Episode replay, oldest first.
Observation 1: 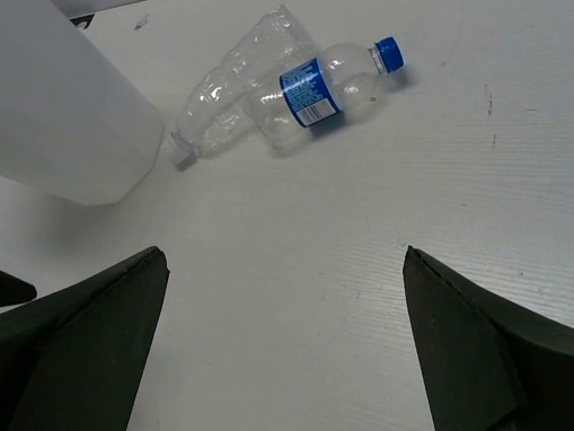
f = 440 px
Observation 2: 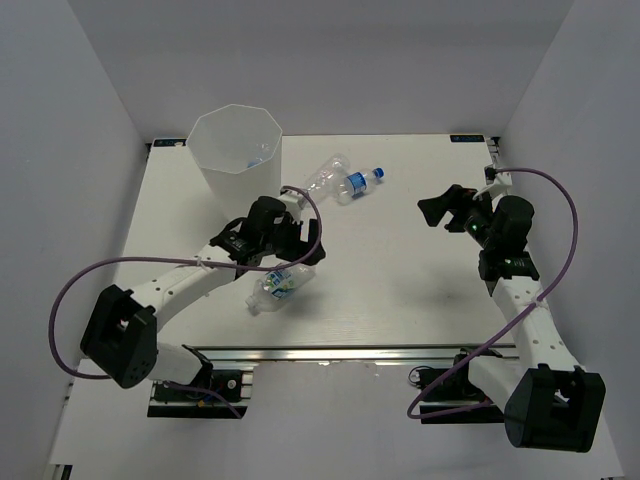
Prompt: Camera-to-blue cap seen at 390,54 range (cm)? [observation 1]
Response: about 39.9 cm

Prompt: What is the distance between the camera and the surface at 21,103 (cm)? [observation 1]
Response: about 41.5 cm

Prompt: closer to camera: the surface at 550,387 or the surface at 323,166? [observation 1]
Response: the surface at 550,387

